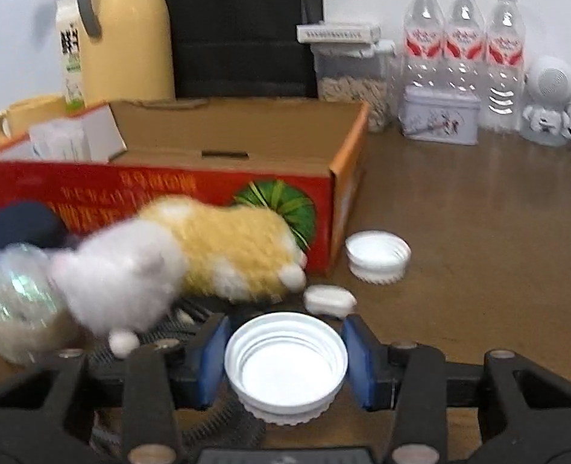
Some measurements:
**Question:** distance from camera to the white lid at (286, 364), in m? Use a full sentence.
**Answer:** The distance from the camera to the white lid at (286, 364) is 0.127 metres.

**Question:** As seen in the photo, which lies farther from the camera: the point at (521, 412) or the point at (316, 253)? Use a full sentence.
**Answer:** Between the point at (521, 412) and the point at (316, 253), the more distant from the lens is the point at (316, 253).

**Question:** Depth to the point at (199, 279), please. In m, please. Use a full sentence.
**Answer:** As far as I can tell, the point at (199, 279) is 0.228 metres from the camera.

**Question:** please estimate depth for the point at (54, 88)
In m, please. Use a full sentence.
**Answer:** The z-distance from the camera to the point at (54, 88) is 0.911 metres.

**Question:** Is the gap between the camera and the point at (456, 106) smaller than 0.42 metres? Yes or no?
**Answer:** No.

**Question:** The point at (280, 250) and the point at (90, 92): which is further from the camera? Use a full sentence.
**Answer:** Of the point at (280, 250) and the point at (90, 92), the one with the larger depth is the point at (90, 92).

